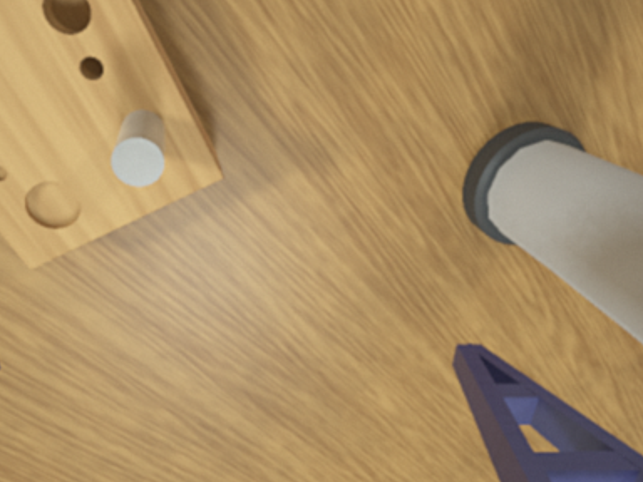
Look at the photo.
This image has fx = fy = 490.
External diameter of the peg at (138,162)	2.1 cm
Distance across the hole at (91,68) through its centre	1.1 cm
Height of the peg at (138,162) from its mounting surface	5.1 cm
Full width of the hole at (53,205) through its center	2.7 cm
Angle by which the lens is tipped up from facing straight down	32 degrees
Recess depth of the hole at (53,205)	0.5 cm
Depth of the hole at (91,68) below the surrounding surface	1.7 cm
